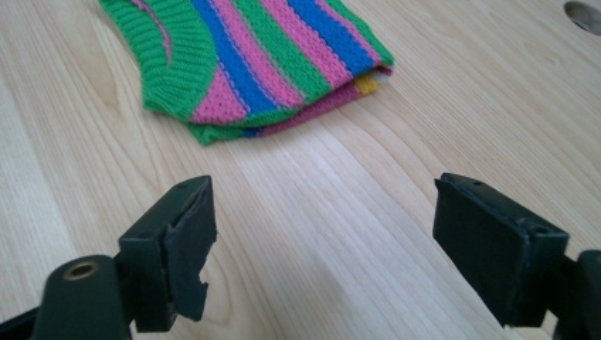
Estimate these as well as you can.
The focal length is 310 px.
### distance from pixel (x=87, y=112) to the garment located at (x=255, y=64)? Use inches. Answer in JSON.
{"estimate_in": 3.5}

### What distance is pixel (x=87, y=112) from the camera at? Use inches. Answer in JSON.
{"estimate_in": 6.1}

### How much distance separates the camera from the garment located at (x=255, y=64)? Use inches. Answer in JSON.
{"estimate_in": 6.6}

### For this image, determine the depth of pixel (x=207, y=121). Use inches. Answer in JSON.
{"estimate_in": 5.9}

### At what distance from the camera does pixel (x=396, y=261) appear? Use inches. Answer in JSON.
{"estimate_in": 5.8}

